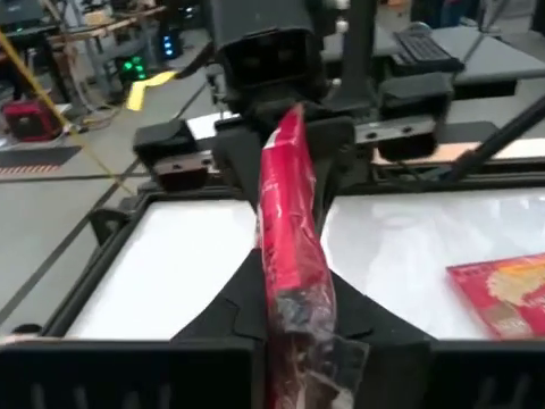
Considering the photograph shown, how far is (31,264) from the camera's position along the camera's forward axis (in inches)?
77.61

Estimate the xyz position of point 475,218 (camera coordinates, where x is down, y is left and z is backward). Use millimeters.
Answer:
(20, -281, -532)

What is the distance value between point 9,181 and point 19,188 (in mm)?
238

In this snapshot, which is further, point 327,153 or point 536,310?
point 536,310

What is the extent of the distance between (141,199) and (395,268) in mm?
433

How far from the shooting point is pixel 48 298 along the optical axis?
5.665 ft

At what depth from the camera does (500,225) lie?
1.682 ft

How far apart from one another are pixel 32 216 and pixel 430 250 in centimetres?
268.7

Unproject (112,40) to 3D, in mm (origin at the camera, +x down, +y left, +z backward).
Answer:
(-2228, 2167, -4827)

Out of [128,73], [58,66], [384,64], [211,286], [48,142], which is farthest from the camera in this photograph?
[128,73]

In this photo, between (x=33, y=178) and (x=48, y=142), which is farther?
(x=48, y=142)

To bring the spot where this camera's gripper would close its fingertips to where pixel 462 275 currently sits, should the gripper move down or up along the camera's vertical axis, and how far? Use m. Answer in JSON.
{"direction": "down", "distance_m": 0.060}

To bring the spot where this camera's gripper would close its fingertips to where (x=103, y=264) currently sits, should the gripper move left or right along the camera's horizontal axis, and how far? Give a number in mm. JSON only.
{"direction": "left", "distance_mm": 244}

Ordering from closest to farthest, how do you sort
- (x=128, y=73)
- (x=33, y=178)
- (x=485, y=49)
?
(x=485, y=49), (x=33, y=178), (x=128, y=73)

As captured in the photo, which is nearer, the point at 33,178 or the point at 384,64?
the point at 384,64

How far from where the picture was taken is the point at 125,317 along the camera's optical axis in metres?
0.434

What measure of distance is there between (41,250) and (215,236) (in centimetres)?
199.9

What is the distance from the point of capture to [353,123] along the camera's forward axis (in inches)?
8.10

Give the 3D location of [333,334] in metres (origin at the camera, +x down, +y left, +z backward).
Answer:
(0.022, -0.010, -0.063)

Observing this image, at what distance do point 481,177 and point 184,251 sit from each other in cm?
47.1

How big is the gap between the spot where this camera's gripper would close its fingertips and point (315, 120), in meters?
0.121

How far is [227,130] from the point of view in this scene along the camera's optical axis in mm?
219

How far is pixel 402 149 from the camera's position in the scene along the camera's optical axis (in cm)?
24.2

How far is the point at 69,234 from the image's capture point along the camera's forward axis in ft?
7.163

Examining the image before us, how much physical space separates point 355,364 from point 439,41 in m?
1.307

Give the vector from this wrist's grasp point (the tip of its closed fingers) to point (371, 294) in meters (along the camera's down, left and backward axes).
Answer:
(0.084, -0.112, -0.323)

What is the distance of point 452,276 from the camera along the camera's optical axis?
16.90 inches
